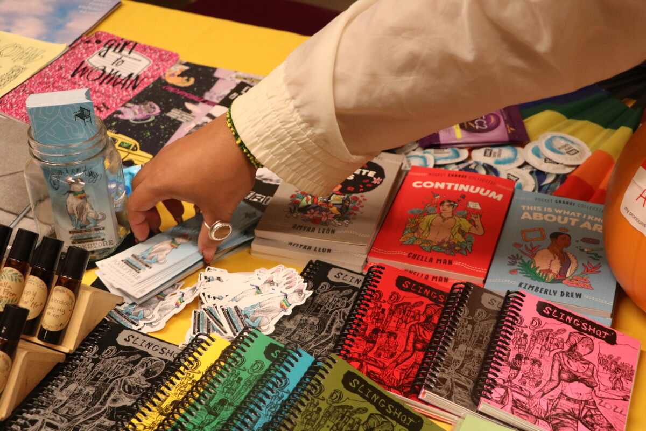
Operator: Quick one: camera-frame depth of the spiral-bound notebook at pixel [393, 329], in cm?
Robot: 76.0 cm.
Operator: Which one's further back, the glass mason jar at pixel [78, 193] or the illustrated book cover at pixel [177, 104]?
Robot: The illustrated book cover.
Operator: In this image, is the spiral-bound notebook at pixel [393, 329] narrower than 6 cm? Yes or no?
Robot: No.
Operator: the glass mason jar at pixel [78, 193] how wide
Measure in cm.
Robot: 8.5 cm.
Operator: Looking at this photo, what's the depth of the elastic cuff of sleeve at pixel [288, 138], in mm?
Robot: 769 mm.
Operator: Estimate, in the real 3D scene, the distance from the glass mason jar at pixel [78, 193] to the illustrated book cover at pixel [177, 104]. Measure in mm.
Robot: 260 mm.
